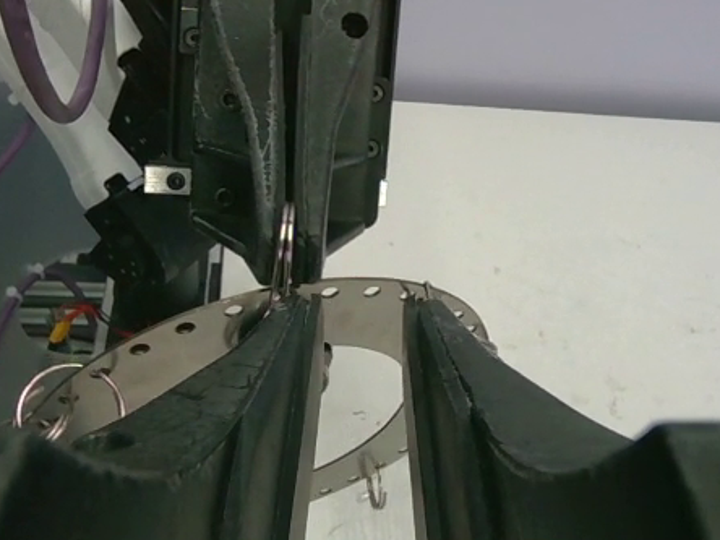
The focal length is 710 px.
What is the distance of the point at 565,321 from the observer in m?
0.61

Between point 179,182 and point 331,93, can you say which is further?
point 179,182

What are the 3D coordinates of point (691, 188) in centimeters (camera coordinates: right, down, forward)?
(35.6, -8.7, 74.2)

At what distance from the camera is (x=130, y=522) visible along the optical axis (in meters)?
0.05

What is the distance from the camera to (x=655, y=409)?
574mm

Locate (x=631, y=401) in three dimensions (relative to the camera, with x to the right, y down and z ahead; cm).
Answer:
(22.2, 10.6, 57.5)

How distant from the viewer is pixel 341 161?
21.2 centimetres

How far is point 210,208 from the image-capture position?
0.701 ft

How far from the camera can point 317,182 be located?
162mm

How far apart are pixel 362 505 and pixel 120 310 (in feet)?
0.74

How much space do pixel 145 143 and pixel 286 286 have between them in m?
0.23

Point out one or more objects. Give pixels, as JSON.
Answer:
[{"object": "ring", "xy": [64, 391]}]

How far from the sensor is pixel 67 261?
57.5cm

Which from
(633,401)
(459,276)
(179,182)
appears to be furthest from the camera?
(459,276)

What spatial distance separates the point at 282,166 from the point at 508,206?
1.808ft

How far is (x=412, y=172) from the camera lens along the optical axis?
699 mm

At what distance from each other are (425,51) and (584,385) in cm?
38.2

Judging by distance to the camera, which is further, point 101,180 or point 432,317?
point 101,180
